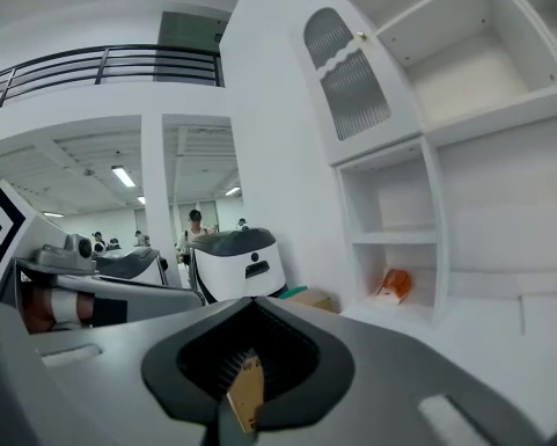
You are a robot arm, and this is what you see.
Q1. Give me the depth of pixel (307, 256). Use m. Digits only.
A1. 1.09

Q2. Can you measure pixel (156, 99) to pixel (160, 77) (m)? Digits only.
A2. 0.56

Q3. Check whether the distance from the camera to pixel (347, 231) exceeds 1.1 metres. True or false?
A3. false

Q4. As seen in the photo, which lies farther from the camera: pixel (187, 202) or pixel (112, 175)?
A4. pixel (187, 202)

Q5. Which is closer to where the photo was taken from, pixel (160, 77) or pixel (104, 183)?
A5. pixel (160, 77)

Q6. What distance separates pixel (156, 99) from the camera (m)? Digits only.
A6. 1.28

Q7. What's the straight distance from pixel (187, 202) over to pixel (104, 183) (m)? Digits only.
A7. 1.95

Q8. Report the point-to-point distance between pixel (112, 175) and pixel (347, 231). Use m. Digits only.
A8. 4.06

